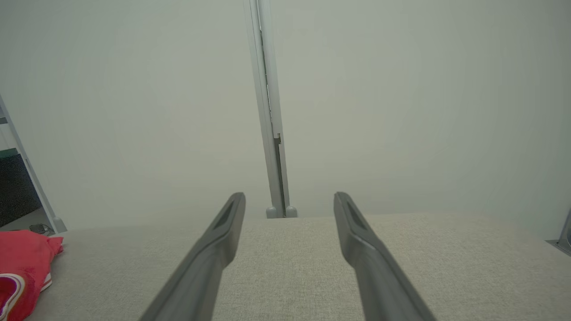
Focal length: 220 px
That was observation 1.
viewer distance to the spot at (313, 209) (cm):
76.8
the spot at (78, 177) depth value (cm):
84.0
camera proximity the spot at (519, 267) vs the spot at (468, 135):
spot at (519, 267)
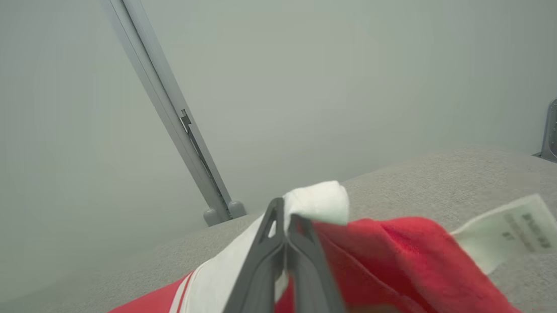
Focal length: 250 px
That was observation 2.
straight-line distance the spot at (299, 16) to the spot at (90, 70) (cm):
44.7
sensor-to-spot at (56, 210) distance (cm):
61.0
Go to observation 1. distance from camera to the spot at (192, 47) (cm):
65.1
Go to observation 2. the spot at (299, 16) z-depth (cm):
54.1
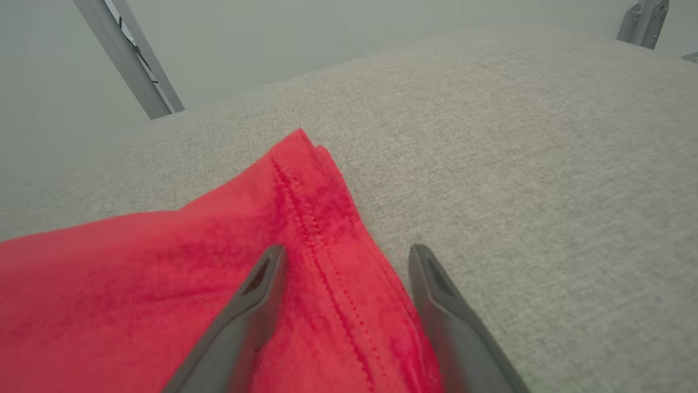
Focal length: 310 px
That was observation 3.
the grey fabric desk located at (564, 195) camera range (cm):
11.6
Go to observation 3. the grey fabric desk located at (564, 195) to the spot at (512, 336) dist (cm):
6.4
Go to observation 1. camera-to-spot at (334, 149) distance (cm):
69.2
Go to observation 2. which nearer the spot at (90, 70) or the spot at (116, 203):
spot at (90, 70)
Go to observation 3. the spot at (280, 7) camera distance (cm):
50.6
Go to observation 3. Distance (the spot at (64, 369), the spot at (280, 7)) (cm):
54.9
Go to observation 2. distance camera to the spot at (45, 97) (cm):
53.6
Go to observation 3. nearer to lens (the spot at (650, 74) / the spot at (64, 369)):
spot at (64, 369)
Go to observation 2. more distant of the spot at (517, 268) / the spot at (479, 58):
spot at (479, 58)
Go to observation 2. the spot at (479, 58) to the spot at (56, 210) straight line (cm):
109.8
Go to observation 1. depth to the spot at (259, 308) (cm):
25.0
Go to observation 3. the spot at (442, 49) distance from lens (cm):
26.5
